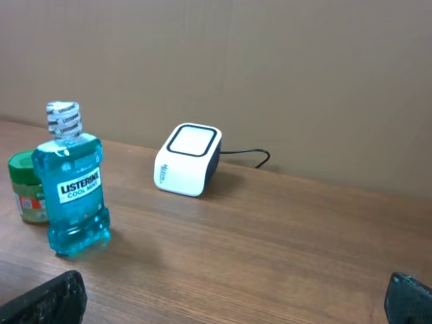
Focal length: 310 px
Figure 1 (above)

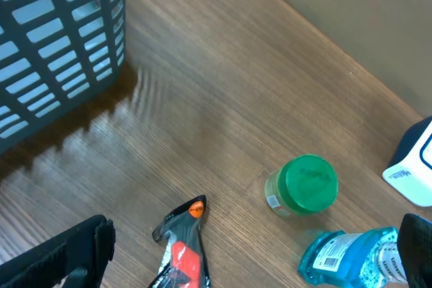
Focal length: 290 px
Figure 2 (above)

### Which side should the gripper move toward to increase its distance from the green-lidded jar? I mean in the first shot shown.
right

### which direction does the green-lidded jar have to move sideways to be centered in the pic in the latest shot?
left

